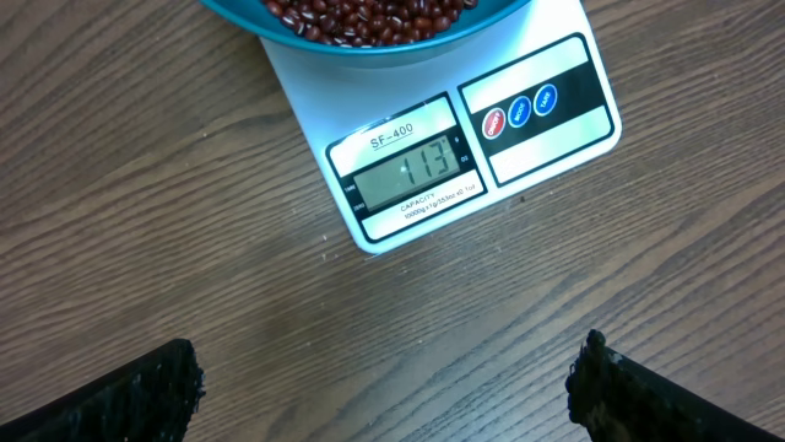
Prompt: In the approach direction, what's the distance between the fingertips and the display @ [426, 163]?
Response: Around 127 millimeters to go.

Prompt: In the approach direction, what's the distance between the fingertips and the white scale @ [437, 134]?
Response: Around 131 millimeters to go.

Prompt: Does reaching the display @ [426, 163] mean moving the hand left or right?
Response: Easy: right.

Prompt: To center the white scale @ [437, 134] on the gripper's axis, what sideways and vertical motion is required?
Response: It's 22 millimeters right and 23 millimeters up in the gripper's frame.

